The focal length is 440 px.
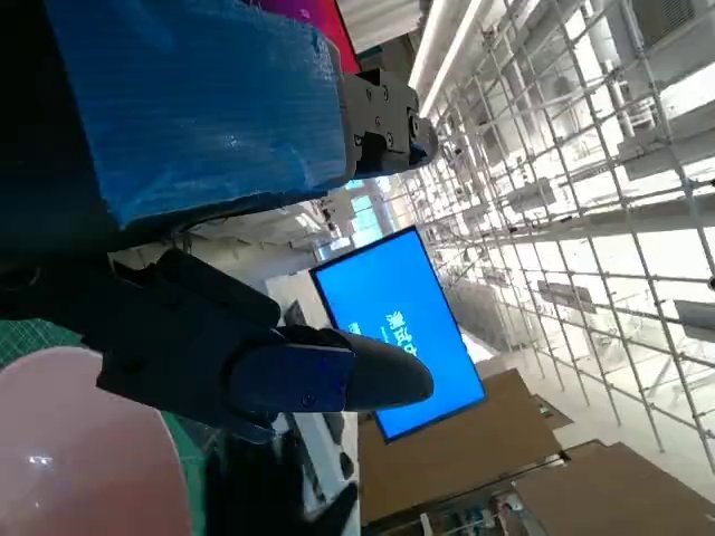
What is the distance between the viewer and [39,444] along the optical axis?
29.0 centimetres

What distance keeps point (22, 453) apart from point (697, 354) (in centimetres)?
402.6

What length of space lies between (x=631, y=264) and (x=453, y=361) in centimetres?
295.8

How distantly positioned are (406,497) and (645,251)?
8.505ft

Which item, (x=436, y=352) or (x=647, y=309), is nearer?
(x=436, y=352)

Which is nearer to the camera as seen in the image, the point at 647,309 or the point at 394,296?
the point at 394,296

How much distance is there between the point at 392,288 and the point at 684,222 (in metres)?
2.449

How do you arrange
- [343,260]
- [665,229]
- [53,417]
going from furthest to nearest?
[665,229] > [343,260] > [53,417]

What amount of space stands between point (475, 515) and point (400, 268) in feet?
9.142

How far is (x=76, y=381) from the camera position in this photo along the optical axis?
0.899ft

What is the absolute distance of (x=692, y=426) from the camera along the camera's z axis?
3278 millimetres

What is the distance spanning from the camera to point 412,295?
1.356 meters

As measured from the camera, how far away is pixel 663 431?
11.704 ft

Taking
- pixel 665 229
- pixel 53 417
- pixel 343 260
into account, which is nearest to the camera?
pixel 53 417

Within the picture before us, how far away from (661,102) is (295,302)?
263.7cm

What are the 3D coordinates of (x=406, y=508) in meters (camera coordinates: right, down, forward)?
(0.356, 1.702, 3.112)

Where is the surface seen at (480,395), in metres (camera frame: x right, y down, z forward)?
(0.397, 0.399, 1.392)

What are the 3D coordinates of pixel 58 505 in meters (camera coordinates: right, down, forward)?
(-0.210, 0.165, 0.306)

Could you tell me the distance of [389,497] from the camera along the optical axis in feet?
10.292

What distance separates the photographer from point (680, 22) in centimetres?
232.1

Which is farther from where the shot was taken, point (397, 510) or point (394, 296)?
point (397, 510)

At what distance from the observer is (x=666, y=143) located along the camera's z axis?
2.685 meters

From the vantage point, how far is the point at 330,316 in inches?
52.87
